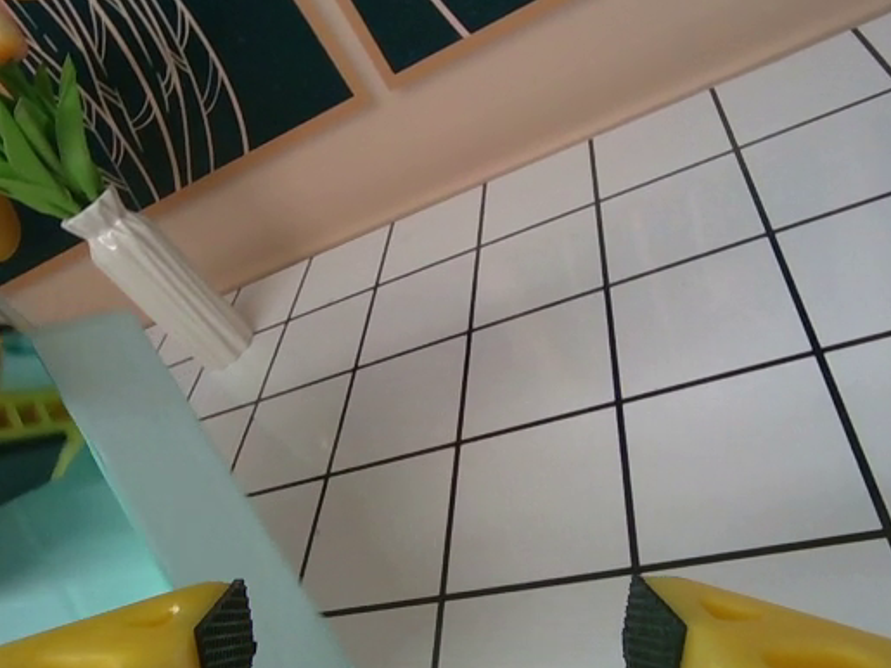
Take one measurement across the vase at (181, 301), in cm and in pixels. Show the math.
True span: about 17.9 cm
Opposite edges: (88, 208), (238, 357)
Apparent span = sqrt((238 - 88)^2 + (357 - 208)^2) = 211 px
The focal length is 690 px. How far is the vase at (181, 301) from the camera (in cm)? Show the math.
Distance from the camera = focal length * true span / apparent span = 690 * 17.9 / 211 = 58.5 cm
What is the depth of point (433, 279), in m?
0.56
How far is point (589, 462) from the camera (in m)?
0.36
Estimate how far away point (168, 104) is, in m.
0.65
